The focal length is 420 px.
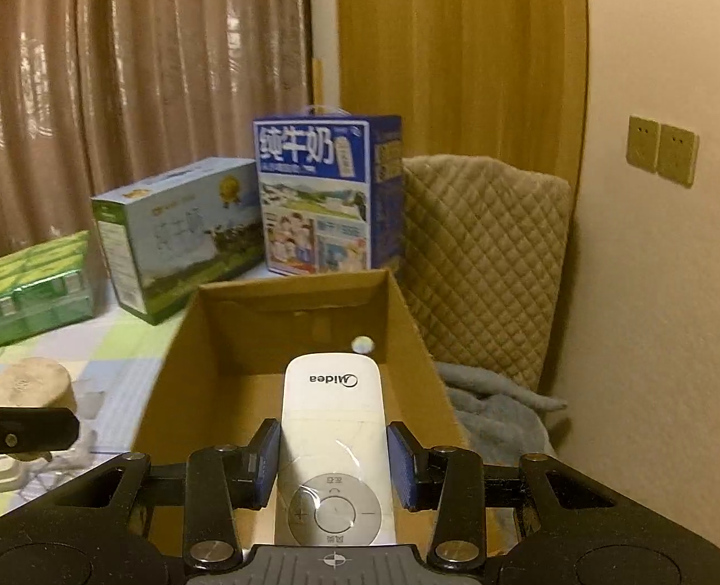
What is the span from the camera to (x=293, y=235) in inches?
26.62

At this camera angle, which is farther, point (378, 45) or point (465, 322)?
point (465, 322)

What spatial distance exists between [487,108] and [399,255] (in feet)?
1.065

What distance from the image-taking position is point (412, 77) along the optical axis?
64.9 cm

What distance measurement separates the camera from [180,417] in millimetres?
322

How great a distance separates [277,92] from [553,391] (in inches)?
51.58

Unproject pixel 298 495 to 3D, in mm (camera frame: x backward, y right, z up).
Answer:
(-115, -18, -61)

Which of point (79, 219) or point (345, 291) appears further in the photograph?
point (79, 219)

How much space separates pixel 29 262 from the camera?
603 mm

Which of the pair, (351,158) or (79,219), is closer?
(351,158)

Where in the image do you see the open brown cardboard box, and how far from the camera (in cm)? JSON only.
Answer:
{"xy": [290, 335], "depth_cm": 46.4}

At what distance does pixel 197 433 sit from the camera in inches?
13.96

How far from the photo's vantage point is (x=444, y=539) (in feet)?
0.193

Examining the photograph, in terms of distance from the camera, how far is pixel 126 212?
19.78 inches

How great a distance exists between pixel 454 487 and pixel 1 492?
0.495 metres

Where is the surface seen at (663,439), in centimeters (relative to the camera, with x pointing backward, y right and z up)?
(-54.8, 52.9, -23.5)

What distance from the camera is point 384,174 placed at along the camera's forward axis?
22.57 inches

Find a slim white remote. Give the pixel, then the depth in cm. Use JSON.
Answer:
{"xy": [332, 447], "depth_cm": 12.8}

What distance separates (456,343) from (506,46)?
0.583 meters
